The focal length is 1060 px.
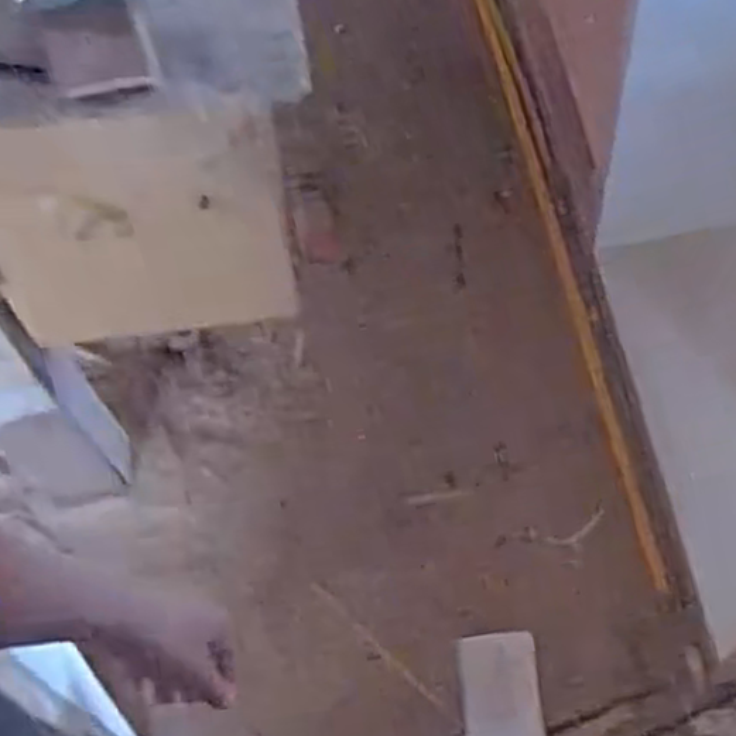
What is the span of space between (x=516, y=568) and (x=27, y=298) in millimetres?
765

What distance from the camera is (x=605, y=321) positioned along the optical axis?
1.556m

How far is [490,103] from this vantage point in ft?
5.453

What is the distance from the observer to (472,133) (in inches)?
65.03

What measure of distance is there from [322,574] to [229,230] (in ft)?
2.133

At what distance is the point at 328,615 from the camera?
58.90 inches

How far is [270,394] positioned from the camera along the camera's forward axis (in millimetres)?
1632

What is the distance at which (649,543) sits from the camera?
1457mm

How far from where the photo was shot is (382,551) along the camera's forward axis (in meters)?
1.536

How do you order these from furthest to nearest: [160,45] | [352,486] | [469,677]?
[352,486] → [469,677] → [160,45]

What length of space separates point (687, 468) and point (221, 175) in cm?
102.8

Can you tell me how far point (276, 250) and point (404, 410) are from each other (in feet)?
1.966

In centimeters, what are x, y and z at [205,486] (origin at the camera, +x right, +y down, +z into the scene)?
(-23.7, 17.7, 158.4)

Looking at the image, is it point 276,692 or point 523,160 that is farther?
point 523,160

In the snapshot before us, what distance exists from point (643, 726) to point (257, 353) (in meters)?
0.791

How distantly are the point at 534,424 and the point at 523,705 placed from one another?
416 millimetres

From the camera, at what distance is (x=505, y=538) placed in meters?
1.516

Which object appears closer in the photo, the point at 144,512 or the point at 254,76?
the point at 254,76

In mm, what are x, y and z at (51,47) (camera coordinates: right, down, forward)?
(-242, -244, 905)

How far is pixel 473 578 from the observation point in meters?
1.500

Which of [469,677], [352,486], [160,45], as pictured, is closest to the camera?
[160,45]

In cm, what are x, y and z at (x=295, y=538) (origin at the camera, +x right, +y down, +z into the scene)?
(-10.5, 25.0, 154.9)

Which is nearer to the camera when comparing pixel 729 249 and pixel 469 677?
pixel 469 677
